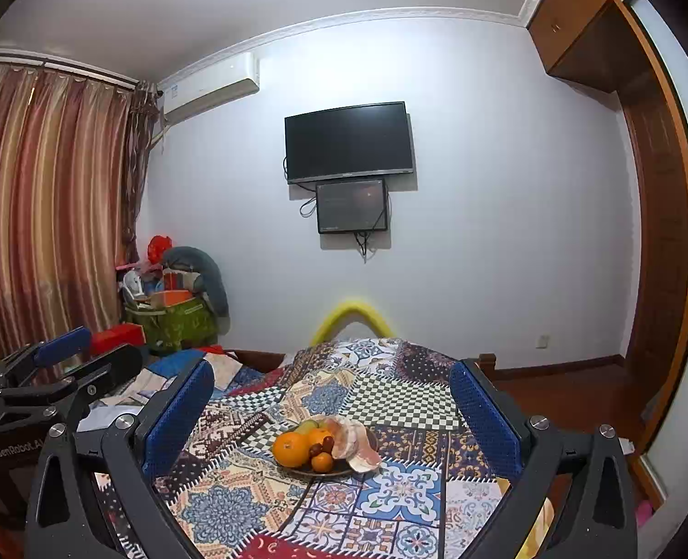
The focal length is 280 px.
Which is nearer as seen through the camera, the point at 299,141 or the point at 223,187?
the point at 299,141

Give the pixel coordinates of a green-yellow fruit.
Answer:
(309, 425)

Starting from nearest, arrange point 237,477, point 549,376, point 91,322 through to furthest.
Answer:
point 237,477 → point 91,322 → point 549,376

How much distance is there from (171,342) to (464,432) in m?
1.64

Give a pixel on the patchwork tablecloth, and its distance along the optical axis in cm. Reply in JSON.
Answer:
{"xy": [229, 511], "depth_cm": 28.6}

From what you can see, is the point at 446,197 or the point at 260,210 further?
the point at 260,210

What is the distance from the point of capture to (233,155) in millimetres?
1679

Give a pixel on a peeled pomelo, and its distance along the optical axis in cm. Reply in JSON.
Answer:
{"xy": [354, 443], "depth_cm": 39.7}

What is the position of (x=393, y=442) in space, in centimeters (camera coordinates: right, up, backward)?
(9.9, -31.2, -47.5)

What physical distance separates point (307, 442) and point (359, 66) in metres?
1.90

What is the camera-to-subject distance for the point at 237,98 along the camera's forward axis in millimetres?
1607

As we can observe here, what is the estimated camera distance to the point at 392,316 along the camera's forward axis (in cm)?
164.8

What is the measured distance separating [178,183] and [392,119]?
1.59 m

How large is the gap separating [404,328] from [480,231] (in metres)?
0.72

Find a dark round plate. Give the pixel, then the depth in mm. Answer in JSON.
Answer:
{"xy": [293, 471], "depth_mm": 379}

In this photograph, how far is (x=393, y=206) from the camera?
1.54 meters

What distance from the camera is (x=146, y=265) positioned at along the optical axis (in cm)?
174.0

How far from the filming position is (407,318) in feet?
5.35

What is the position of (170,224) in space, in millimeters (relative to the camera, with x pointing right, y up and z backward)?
(-1335, 436, -1864)

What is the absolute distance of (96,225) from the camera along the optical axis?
1.34m

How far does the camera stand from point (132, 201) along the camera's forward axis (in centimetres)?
169.6
